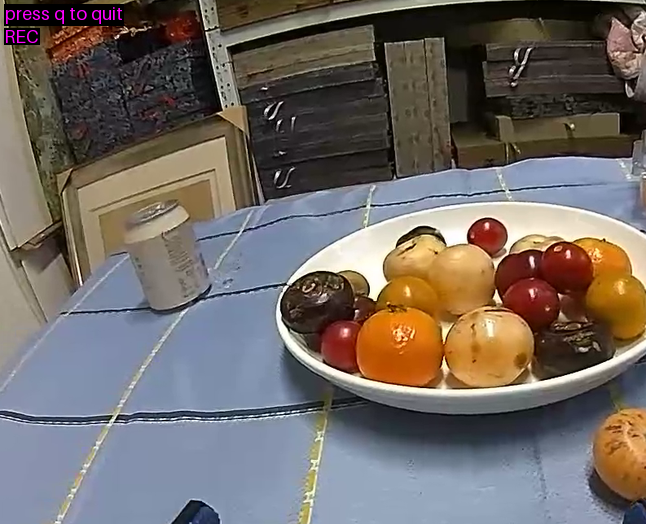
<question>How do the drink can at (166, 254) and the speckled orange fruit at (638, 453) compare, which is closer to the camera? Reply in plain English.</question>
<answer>Between the drink can at (166, 254) and the speckled orange fruit at (638, 453), the lens is nearest to the speckled orange fruit.</answer>
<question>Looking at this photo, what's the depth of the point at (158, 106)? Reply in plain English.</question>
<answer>The depth at the point at (158, 106) is 146.0 cm.</answer>
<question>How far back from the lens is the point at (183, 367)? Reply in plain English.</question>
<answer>The point at (183, 367) has a depth from the camera of 35.5 cm.</answer>
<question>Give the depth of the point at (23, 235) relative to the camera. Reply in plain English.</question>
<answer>From the viewpoint of this photo, the point at (23, 235) is 135.5 cm away.</answer>
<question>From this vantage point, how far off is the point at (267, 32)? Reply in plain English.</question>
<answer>The camera is separated from the point at (267, 32) by 127.8 cm.</answer>
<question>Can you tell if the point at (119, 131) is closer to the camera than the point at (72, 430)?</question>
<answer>no</answer>
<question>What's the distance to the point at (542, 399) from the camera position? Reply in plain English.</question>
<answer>From the lens, the point at (542, 399) is about 20.1 cm away.</answer>
